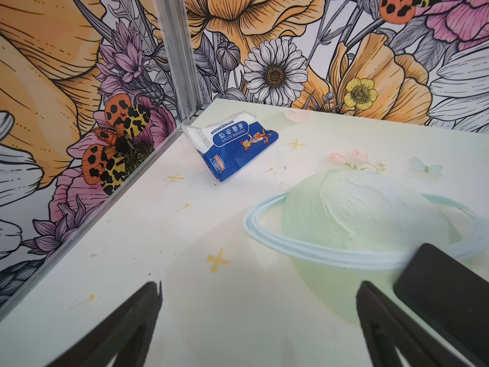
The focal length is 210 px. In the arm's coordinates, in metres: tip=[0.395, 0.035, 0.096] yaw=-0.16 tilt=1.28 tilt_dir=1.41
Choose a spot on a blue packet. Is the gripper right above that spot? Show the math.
Blue packet: pixel (229, 144)
Spot straight below the gripper: (260, 340)
Offset right in the picture ≈ -0.044 m
Offset up in the picture ≈ 0.205 m
Picture right, in the arm's axes = (cos(yaw), sin(yaw)) = (cos(-0.16), sin(-0.16)) = (0.987, -0.159)
Picture up, in the arm's axes = (-sin(yaw), cos(yaw)) = (0.159, 0.987)
Move = offset right × picture right + offset up × picture up = -0.044 × (0.987, -0.159) + 0.205 × (0.159, 0.987) = (-0.011, 0.209) m
Target = tip + move = (0.395, 0.035) + (-0.011, 0.209) = (0.384, 0.244) m
Length of the move = √((-0.011)² + 0.209²) = 0.209 m
Lined up (within 0.02 m)? 0.209 ≥ 0.02, so no
